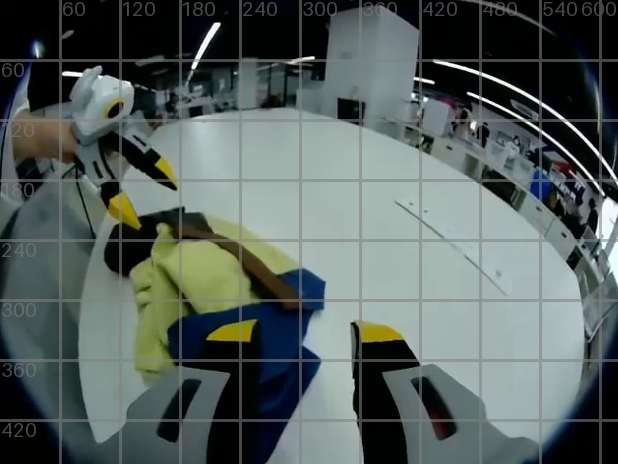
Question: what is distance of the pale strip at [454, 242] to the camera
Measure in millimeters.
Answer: 302

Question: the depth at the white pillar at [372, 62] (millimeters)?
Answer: 1936

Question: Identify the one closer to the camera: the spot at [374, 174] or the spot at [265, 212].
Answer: spot at [265, 212]

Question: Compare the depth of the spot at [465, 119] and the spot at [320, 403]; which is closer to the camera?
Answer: spot at [320, 403]

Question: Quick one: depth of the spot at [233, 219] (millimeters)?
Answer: 298

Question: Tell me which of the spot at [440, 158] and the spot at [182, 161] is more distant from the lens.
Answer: spot at [440, 158]

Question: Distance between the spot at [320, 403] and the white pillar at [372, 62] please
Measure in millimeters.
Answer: 3101

